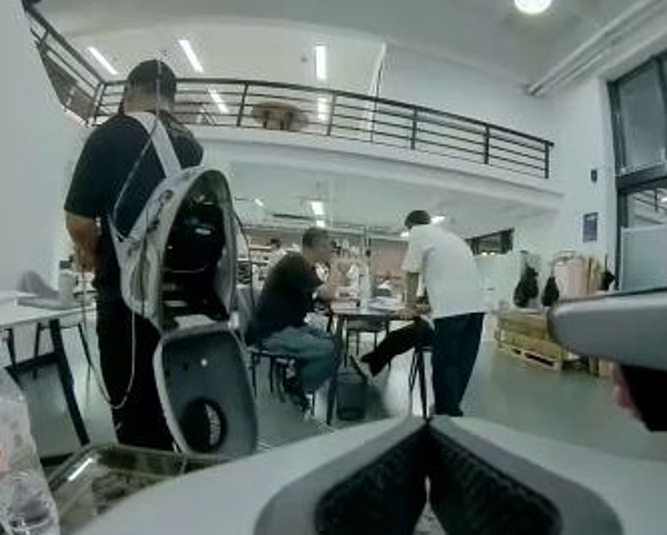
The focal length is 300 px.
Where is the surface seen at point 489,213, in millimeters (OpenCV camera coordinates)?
(2920, -1067, 5175)

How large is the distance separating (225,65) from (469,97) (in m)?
5.132

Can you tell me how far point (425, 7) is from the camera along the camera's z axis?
12.603ft

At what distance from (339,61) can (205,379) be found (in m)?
6.566

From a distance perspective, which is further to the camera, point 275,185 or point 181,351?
point 275,185

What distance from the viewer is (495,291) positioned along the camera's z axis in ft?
17.178

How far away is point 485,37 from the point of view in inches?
155.50

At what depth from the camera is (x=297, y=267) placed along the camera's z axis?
80.02 inches

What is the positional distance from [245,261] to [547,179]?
4836 millimetres

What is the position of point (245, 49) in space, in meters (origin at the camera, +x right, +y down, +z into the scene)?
(-1.975, -4.320, 5.507)

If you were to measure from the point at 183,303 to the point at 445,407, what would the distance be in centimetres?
145.3

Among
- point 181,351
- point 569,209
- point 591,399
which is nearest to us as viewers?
point 181,351

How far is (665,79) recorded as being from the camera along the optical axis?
6.933 ft

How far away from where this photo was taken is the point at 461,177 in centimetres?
404.1

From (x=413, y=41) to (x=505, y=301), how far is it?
478.4 centimetres

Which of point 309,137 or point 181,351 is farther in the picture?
point 309,137

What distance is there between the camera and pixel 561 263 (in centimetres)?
362.6

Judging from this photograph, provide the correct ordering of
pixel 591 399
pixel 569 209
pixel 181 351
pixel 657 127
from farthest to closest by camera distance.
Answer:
pixel 569 209 > pixel 657 127 > pixel 591 399 > pixel 181 351

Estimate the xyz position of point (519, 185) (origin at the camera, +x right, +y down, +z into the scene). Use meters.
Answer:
(2.824, -1.327, 4.010)

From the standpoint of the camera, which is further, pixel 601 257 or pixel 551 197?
pixel 551 197

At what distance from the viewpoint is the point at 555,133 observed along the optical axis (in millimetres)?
4111

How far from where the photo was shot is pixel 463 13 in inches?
150.33

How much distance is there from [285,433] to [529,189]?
4.681 metres
